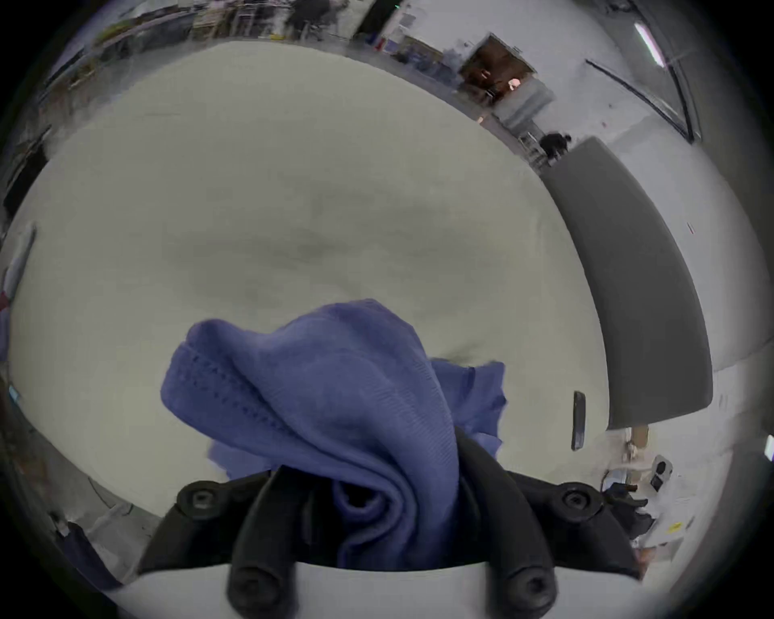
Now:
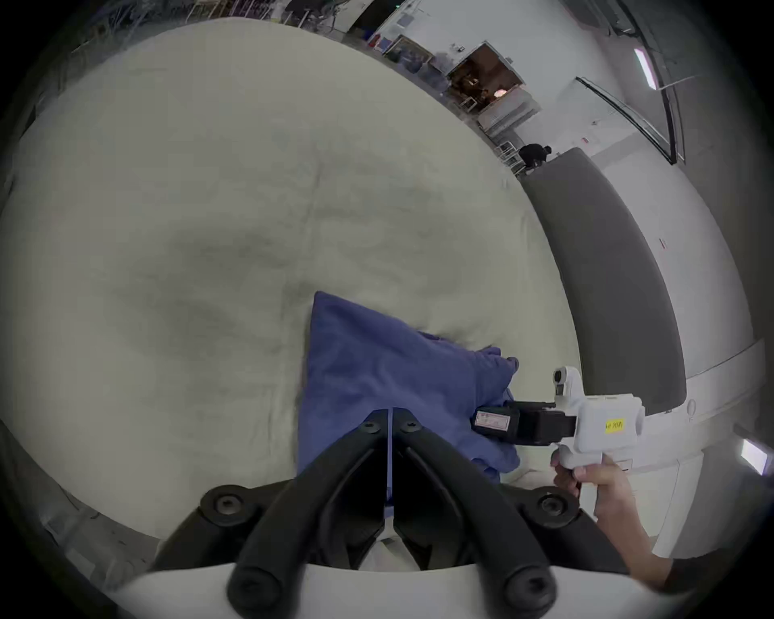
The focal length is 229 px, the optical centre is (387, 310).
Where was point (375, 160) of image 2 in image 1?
[378, 176]
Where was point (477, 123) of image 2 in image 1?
[494, 117]
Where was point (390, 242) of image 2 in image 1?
[393, 262]
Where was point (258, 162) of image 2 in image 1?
[260, 194]
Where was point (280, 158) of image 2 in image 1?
[281, 188]
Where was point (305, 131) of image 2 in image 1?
[305, 155]
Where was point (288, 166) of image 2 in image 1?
[289, 195]
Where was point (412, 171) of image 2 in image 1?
[418, 182]
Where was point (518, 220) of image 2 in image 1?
[537, 220]
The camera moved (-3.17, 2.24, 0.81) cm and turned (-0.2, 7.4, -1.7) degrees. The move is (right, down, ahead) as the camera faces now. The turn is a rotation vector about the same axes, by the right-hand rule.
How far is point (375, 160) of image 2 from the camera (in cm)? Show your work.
In image 1: (378, 176)
Lens distortion: too large to triangulate
Depth by eye ≈ 32.3 cm
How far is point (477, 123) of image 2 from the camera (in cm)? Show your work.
In image 1: (494, 117)
Lens distortion: too large to triangulate
Depth by eye ≈ 456.7 cm
